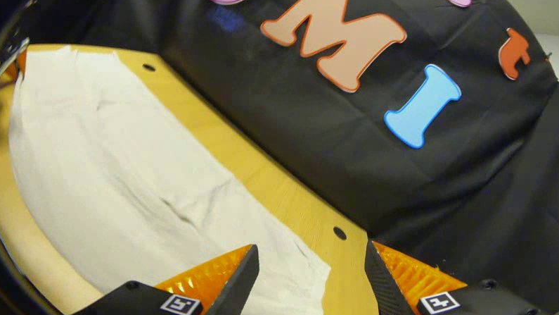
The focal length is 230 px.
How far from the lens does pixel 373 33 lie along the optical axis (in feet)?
1.814

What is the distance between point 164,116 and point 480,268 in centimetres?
113.6

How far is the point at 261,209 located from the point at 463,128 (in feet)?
2.489

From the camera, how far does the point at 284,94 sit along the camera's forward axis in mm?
693

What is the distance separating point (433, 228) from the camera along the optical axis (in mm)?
728

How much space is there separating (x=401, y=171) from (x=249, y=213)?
0.539m

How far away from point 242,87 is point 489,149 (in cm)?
99.9

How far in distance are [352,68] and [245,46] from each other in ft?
1.184

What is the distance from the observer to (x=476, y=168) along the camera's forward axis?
25.58 inches

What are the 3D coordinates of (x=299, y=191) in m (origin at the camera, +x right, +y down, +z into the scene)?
(0.062, 0.124, 0.718)

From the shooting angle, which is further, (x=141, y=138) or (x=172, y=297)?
(x=141, y=138)

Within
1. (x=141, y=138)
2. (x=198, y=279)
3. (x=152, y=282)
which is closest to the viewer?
(x=198, y=279)

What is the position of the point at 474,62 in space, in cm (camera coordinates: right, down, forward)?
(70.9, -40.5, 52.7)

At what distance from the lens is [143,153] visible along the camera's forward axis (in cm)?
37.4

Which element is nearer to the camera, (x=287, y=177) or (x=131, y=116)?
(x=131, y=116)

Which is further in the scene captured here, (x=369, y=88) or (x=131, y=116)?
(x=369, y=88)

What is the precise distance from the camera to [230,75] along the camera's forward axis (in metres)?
0.718

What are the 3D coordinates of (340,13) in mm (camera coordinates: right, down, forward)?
(171, -507, 544)

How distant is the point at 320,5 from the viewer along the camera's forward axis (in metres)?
0.544

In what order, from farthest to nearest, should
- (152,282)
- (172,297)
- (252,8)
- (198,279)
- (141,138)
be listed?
1. (252,8)
2. (141,138)
3. (152,282)
4. (198,279)
5. (172,297)

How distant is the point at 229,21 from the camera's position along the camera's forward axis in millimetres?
626

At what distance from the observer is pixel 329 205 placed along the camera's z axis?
776mm

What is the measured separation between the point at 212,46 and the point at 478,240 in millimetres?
1266
